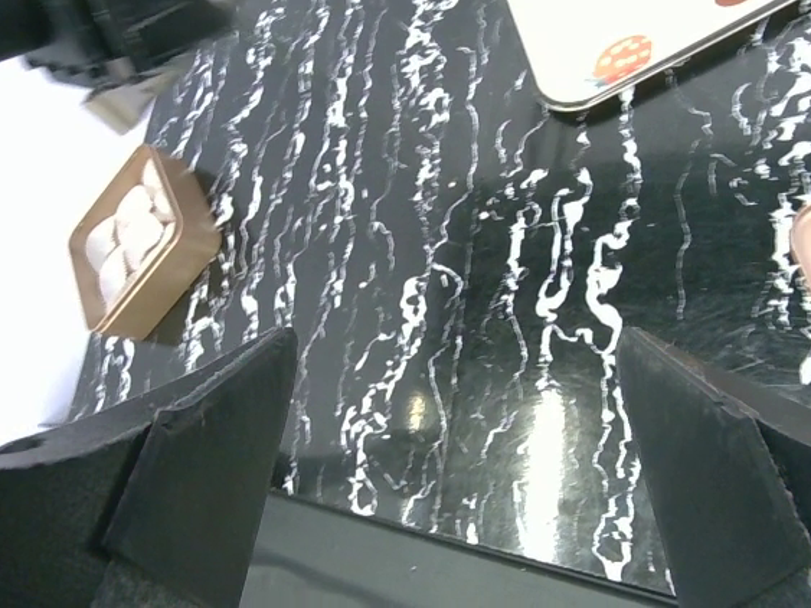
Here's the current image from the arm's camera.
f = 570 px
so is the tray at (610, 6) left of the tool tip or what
no
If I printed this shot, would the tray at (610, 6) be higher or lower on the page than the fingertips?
higher
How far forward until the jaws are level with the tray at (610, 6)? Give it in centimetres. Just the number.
38.9
